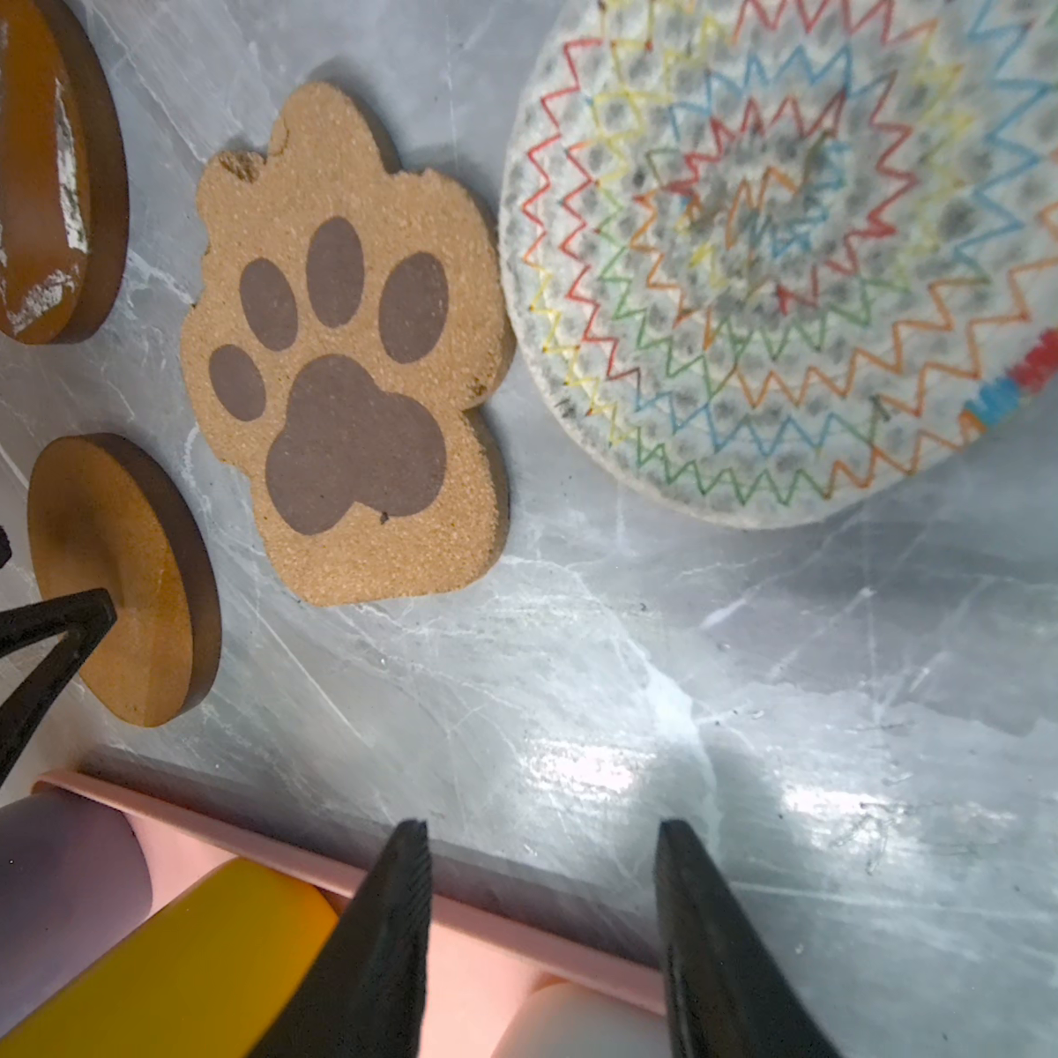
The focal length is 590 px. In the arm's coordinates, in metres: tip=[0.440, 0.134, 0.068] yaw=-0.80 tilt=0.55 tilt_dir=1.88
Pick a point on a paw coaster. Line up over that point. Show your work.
Paw coaster: at (346, 346)
Where the gripper would land: (653, 694)
Error right in the image ≈ -0.082 m
Error up in the image ≈ 0.074 m
Image right, in the arm's axes = (cos(yaw), sin(yaw)) = (cos(-0.80), sin(-0.80)) = (0.697, -0.717)
Image up, in the arm's axes = (-sin(yaw), cos(yaw)) = (0.717, 0.697)
Move = error right * image right + error up * image up = -0.082 * (0.697, -0.717) + 0.074 * (0.717, 0.697) = (-0.004, 0.110) m
Goal = tip + move = (0.440, 0.134) + (-0.004, 0.110) = (0.436, 0.244) m
Length of the move = sqrt((-0.004)^2 + 0.110^2) = 0.110 m
Lined up before moving (within 0.02 m)? 0.110 >= 0.02, so no
